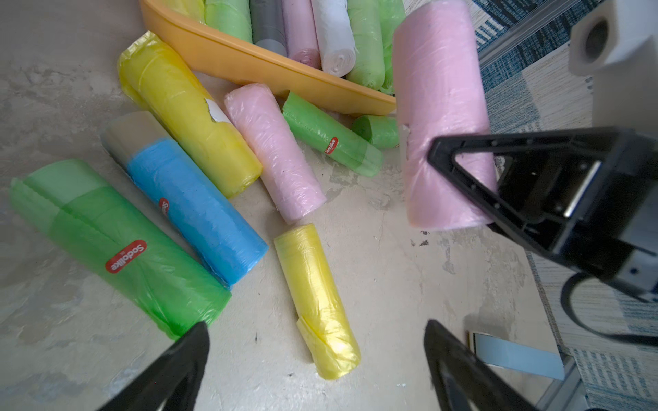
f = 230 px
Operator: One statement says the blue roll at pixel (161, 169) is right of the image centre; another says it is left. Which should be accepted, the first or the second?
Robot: The second
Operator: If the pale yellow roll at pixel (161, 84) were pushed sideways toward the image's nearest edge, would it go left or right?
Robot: Left
